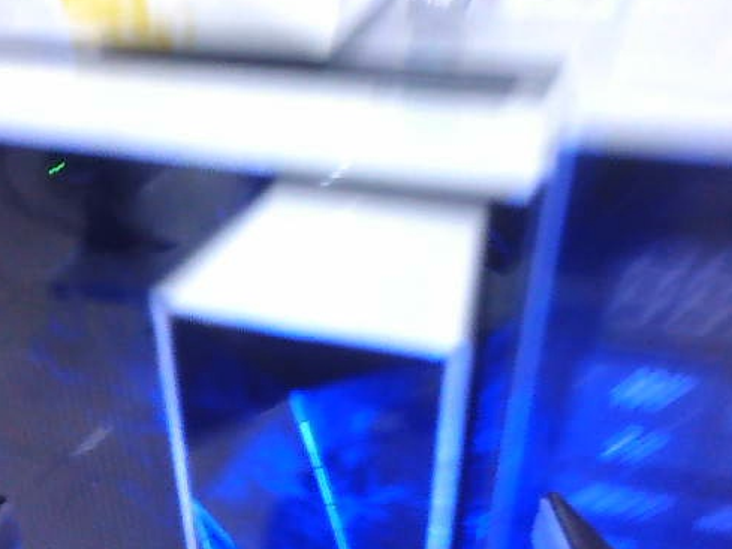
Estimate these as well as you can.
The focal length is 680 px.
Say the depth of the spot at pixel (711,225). About 0.120m
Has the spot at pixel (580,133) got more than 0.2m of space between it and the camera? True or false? False
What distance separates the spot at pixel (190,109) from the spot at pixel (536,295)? About 0.076m
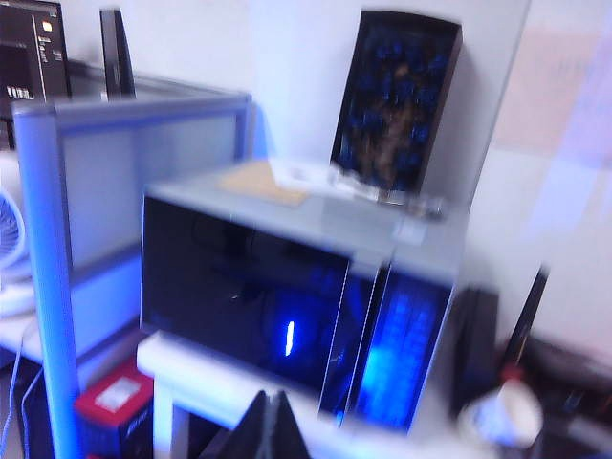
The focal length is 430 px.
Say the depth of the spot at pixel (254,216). About 0.604m
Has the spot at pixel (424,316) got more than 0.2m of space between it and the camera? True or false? True
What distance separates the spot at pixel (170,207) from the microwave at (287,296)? About 0.213m
